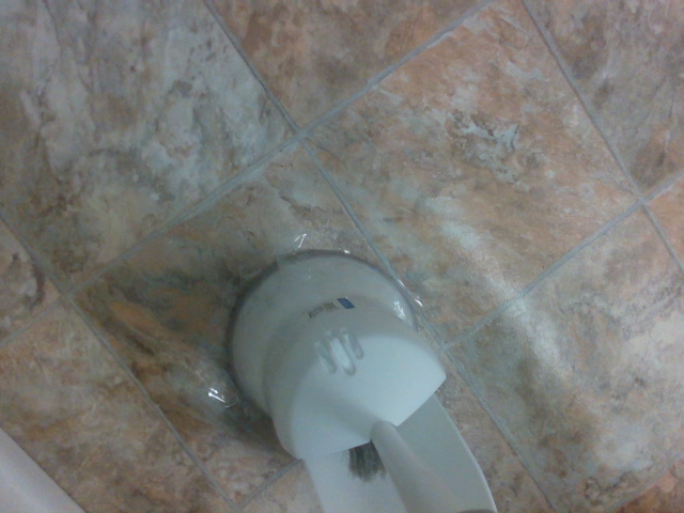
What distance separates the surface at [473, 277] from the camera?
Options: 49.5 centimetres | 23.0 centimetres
49.5 centimetres
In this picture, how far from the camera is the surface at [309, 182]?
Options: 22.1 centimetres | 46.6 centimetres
46.6 centimetres
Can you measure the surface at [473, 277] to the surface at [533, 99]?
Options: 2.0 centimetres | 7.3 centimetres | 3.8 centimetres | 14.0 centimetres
14.0 centimetres
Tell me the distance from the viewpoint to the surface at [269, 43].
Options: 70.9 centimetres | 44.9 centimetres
44.9 centimetres
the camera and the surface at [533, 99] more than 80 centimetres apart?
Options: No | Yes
No
